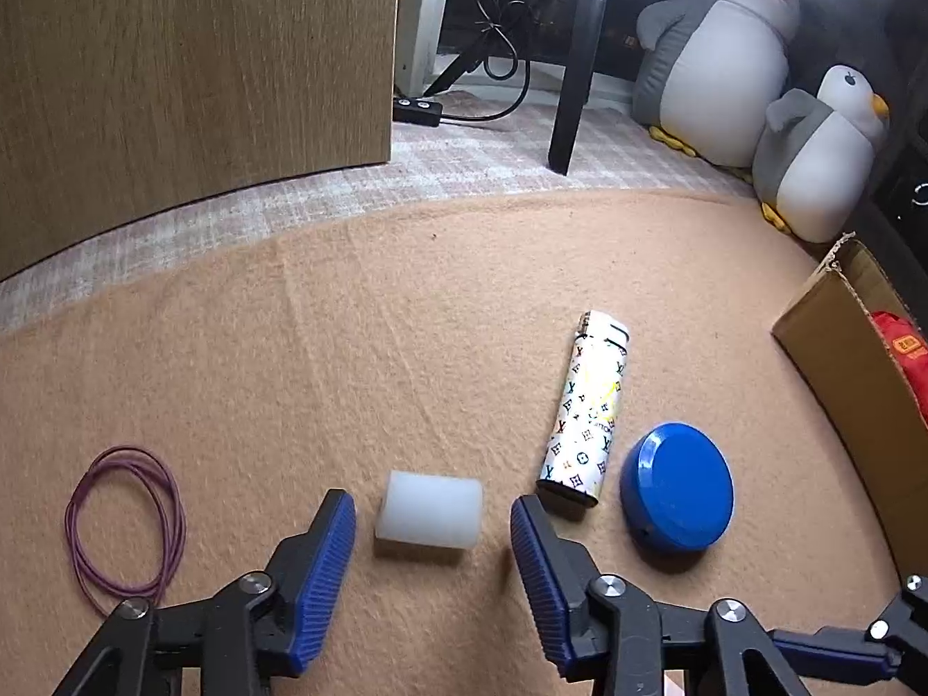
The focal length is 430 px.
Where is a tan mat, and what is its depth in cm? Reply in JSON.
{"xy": [361, 347], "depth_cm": 16.9}
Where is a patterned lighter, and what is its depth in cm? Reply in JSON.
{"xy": [589, 416], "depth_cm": 15.4}
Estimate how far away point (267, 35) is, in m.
0.152
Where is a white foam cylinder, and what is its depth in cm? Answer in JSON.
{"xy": [429, 518], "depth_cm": 12.6}
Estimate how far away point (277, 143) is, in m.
0.205
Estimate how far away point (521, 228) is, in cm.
22.4
